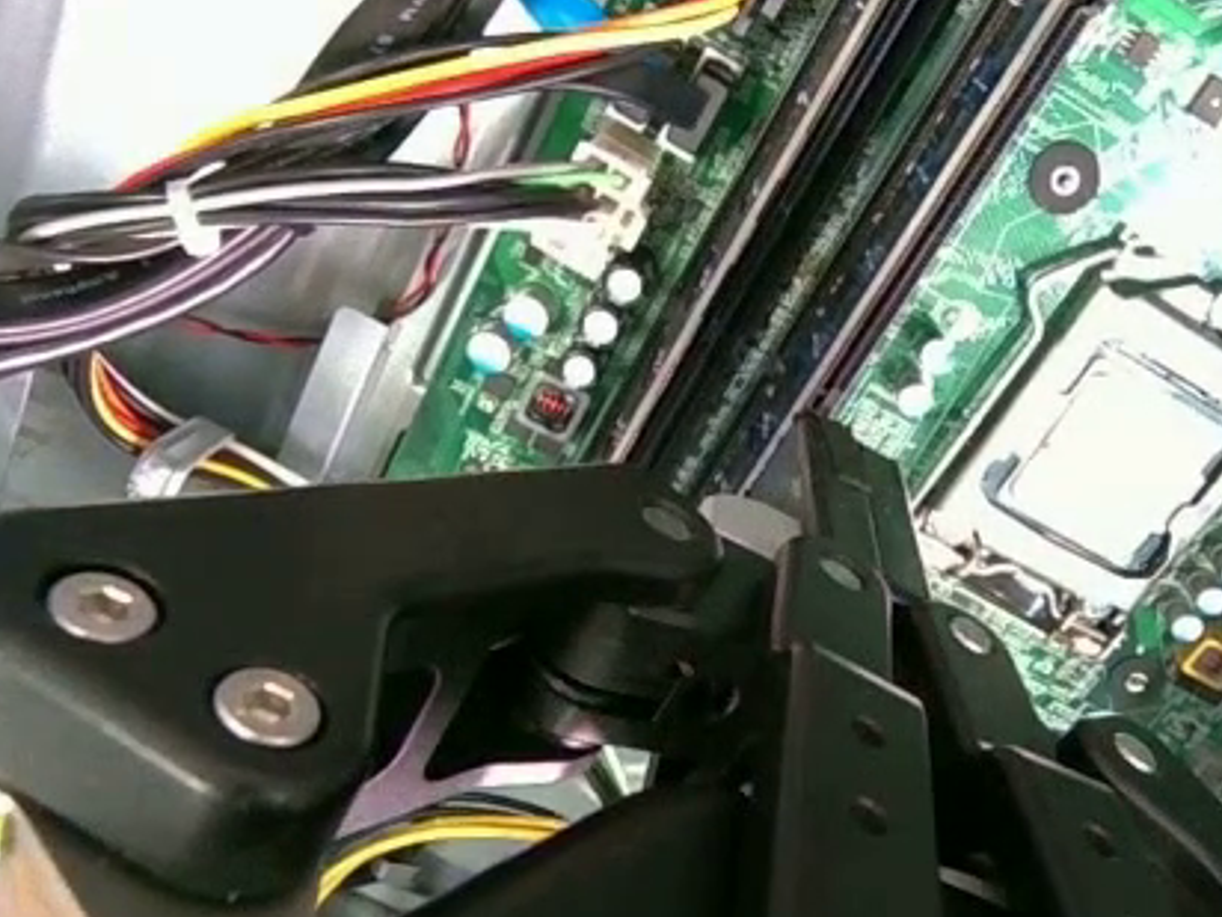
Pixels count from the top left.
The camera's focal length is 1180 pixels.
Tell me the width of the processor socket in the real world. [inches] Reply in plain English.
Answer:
I'd estimate 2 inches.
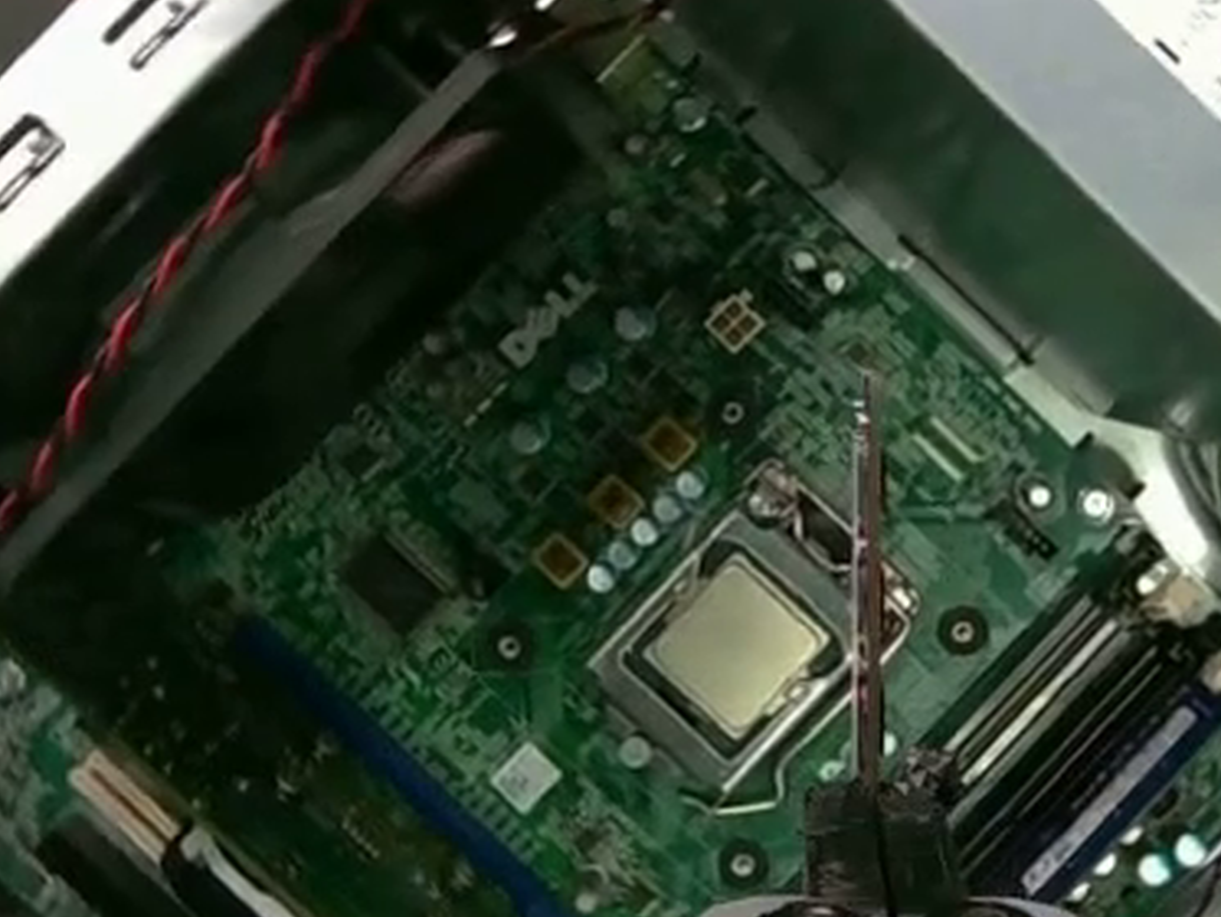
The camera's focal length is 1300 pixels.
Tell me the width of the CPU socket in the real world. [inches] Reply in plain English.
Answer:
I'd estimate 2 inches.
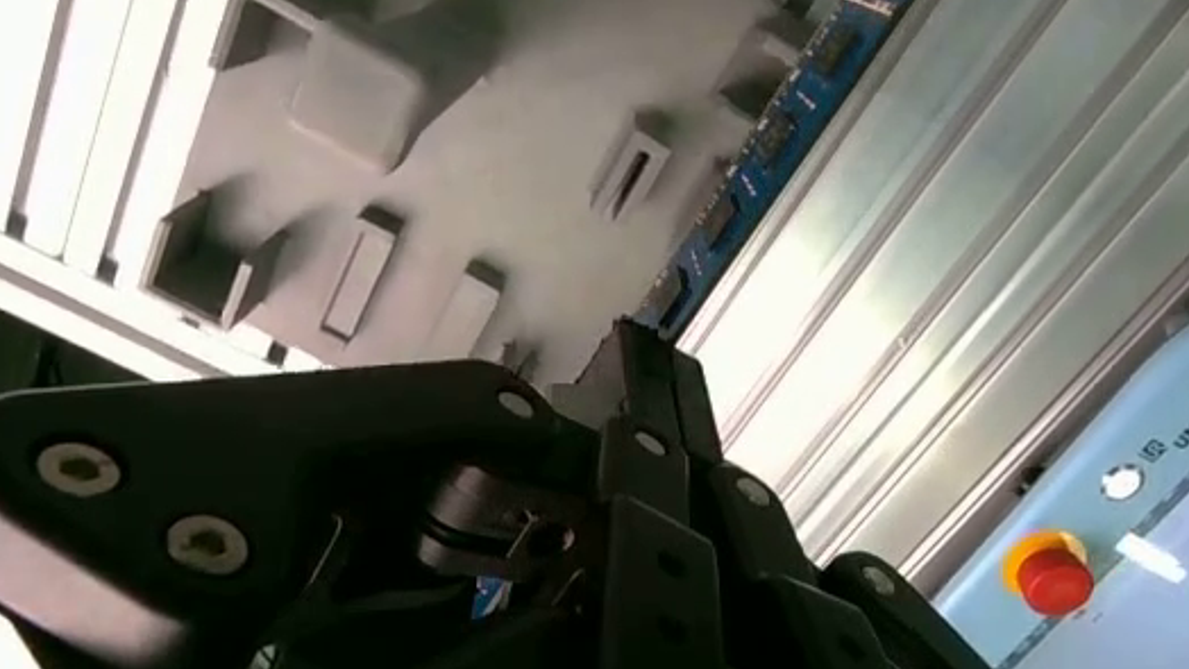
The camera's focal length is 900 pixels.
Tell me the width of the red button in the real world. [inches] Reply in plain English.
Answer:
I'd estimate 1 inch.
